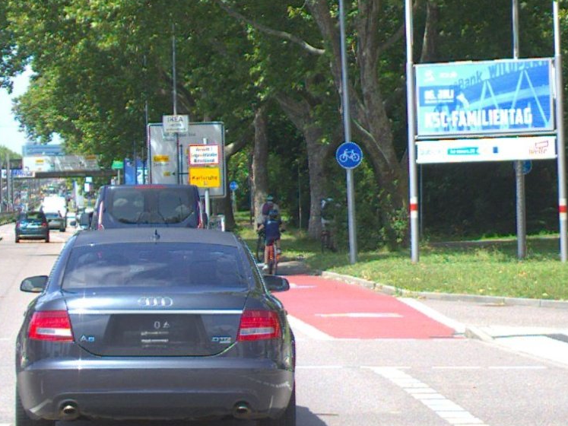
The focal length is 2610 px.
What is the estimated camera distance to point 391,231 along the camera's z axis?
218 ft

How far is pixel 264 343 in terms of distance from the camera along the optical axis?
16.0 meters

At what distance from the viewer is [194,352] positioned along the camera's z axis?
1588 cm

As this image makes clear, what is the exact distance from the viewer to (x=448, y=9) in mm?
77900

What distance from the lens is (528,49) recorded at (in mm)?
66948

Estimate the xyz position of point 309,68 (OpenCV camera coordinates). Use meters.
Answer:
(0.72, -4.15, 75.40)

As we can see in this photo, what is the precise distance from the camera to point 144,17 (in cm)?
6532

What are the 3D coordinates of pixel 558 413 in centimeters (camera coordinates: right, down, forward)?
(209, 152, 1986)

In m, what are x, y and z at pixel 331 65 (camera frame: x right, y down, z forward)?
(1.36, -4.20, 74.89)

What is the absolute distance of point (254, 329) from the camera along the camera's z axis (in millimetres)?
15931

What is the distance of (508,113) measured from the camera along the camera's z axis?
55339mm

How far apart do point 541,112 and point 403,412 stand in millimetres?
35625

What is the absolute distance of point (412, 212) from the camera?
6657 cm
